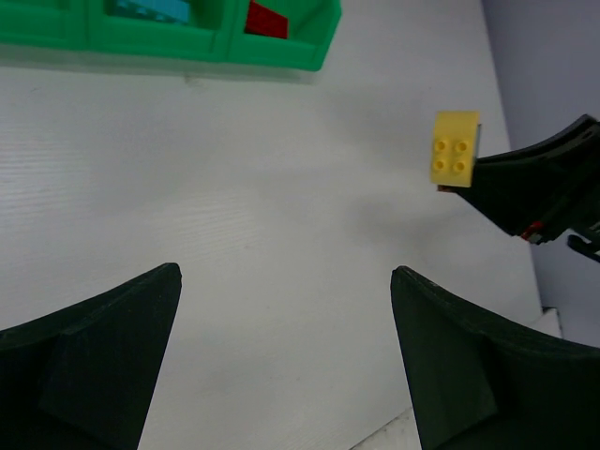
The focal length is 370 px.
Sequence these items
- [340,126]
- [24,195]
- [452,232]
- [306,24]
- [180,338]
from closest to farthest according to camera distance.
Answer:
[24,195]
[180,338]
[306,24]
[340,126]
[452,232]

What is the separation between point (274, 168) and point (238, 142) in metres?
0.048

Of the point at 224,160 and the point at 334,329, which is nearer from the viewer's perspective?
the point at 224,160

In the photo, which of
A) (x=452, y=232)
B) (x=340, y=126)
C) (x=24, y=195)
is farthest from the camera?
(x=452, y=232)

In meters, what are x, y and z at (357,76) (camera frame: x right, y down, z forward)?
(0.084, -0.210, 0.496)

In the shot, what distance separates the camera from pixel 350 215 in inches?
18.24

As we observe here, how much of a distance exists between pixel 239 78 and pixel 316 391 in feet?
1.172

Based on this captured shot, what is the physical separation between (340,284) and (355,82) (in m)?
0.271

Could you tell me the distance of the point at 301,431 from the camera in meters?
0.395

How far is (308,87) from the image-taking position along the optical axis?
1.468ft

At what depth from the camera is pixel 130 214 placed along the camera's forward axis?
324mm

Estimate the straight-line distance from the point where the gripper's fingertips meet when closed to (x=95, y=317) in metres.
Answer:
0.075

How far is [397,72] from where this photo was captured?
1.775 ft

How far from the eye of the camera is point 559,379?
0.053 meters

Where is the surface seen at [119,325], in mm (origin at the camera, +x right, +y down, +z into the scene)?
(-48, 26, 100)

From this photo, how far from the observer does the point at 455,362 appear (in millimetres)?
87

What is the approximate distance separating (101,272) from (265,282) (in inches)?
6.18

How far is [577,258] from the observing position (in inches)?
27.13

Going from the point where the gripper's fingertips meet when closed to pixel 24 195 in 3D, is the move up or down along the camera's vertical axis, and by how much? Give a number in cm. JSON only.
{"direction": "up", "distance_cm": 4.5}

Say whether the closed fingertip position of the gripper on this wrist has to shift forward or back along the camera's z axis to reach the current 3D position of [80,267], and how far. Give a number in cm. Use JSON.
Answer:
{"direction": "forward", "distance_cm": 14.9}

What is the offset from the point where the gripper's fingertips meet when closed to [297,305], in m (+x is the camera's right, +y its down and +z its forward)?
(0.007, 0.066, 0.259)

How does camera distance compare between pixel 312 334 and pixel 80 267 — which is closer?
pixel 80 267

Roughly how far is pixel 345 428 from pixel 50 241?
36.7cm

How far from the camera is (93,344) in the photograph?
0.285ft

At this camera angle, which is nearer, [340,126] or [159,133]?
[159,133]

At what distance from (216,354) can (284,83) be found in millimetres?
308

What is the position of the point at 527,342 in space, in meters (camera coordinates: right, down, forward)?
(0.046, 0.022, 0.073)
